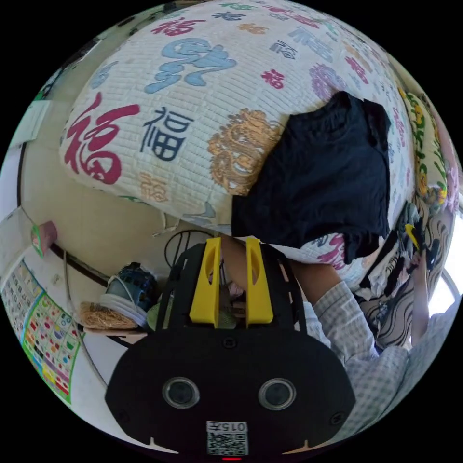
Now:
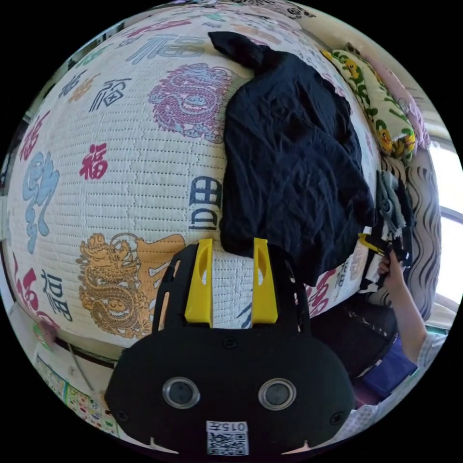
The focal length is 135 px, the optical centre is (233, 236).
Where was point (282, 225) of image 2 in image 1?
[348, 176]
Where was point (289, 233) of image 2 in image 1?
[349, 183]
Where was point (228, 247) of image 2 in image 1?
moved
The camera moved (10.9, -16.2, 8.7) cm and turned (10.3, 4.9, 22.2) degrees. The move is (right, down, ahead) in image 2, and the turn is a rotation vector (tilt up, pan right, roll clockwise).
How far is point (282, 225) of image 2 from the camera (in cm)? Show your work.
Match in image 1: (348, 176)
Lens distortion: too large to triangulate
Depth by eye ≈ 18.4 cm
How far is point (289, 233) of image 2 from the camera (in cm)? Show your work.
Match in image 1: (349, 183)
Lens distortion: too large to triangulate
Depth by eye ≈ 18.9 cm
